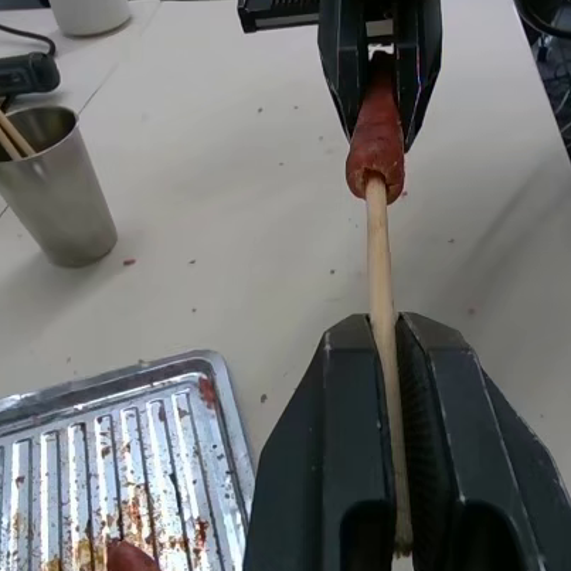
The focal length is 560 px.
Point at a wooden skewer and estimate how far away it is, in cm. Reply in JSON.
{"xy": [376, 191], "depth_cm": 12.8}
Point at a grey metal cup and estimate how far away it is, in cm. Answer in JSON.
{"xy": [51, 187], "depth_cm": 33.5}
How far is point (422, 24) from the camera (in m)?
0.165
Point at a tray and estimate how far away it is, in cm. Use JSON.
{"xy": [133, 454], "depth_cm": 26.4}
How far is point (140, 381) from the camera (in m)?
0.286
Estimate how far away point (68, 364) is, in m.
0.308
